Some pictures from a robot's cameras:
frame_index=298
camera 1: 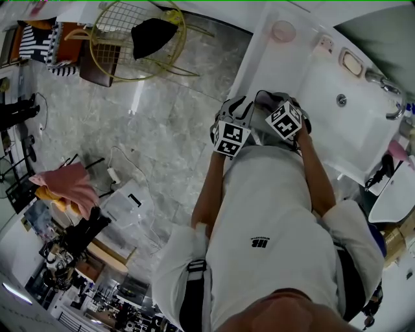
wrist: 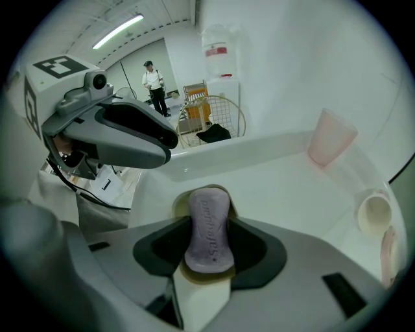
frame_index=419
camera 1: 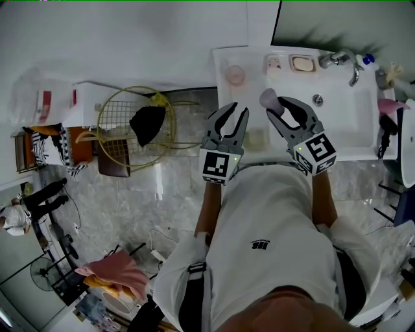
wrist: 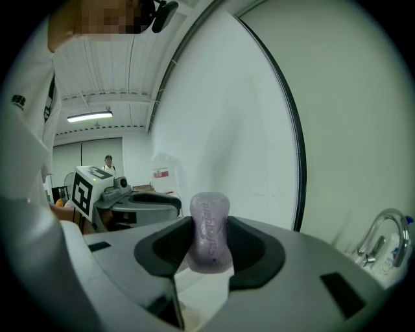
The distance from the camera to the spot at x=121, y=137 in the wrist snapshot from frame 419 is 2.848 m.
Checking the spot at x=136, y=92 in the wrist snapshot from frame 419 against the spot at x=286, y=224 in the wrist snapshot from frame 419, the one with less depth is the spot at x=286, y=224 in the wrist snapshot from frame 419.
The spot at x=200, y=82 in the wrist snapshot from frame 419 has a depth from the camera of 0.609 m.
